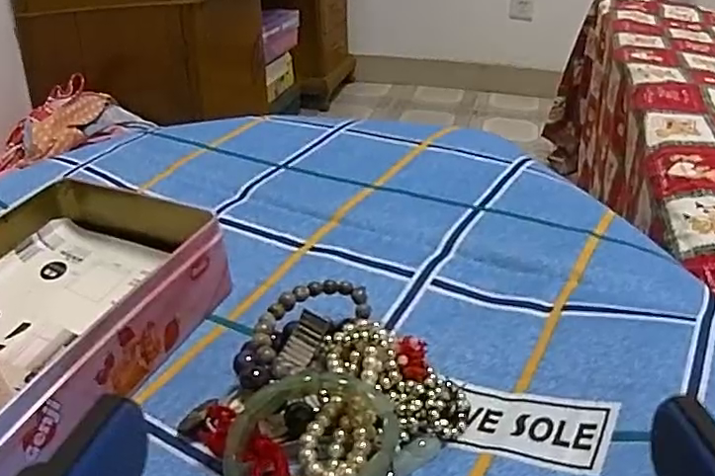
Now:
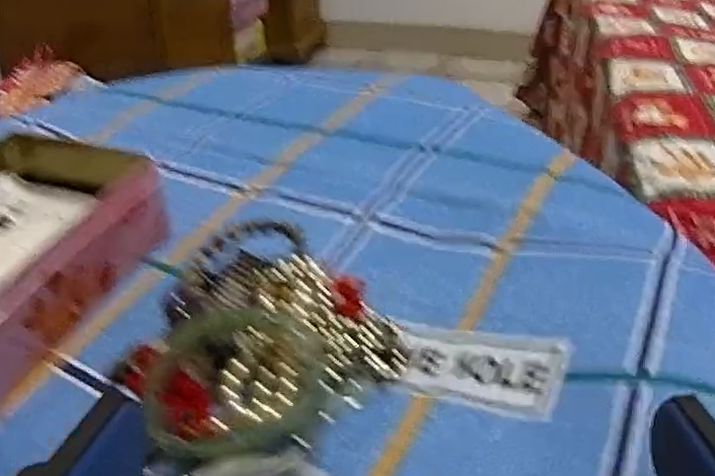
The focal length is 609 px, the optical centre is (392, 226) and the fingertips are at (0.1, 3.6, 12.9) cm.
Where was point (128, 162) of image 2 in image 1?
[185, 214]
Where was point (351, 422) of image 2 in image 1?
out of view
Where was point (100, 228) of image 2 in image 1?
[164, 283]
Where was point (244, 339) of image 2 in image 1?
[318, 401]
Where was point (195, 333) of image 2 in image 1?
[269, 394]
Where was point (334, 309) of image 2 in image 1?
[400, 371]
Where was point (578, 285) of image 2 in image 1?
[623, 347]
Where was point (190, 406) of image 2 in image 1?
[268, 464]
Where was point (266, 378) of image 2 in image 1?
[339, 437]
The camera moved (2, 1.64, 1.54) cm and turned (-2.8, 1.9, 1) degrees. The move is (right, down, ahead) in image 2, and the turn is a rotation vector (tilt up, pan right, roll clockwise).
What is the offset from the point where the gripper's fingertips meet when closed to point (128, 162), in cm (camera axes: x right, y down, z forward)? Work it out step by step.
In image 1: (185, 214)
Lens distortion: too large to triangulate
Estimated depth: about 31.8 cm
Right of the camera: about -14.9 cm
Down from the camera: about -3.6 cm
From the fingertips = (right, down, depth) - fingertips = (-14.9, -3.6, 31.8) - (0.1, 3.6, 12.9) = (-15.0, -7.2, 18.9) cm
Is that point where the fingertips would close? no
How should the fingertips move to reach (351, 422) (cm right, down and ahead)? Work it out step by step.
In image 1: out of view, so can't triangulate
Estimated depth: about 22.3 cm
Right of the camera: about -1.6 cm
Down from the camera: about 7.4 cm
From the fingertips = (right, down, depth) - fingertips = (-1.6, 7.4, 22.3) - (0.1, 3.6, 12.9) = (-1.7, 3.8, 9.4) cm
Is that point where the fingertips would close? no
